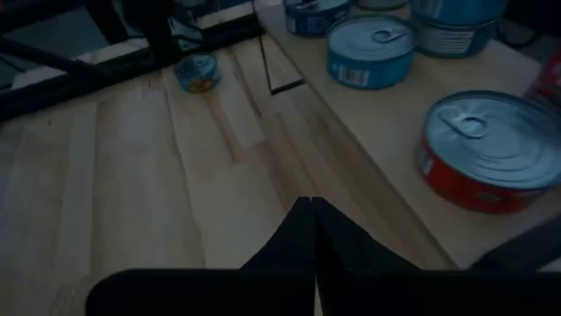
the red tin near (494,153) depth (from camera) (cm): 18
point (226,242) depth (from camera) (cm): 36
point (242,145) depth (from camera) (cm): 46
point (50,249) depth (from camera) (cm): 38
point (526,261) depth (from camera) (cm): 14
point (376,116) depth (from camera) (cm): 26
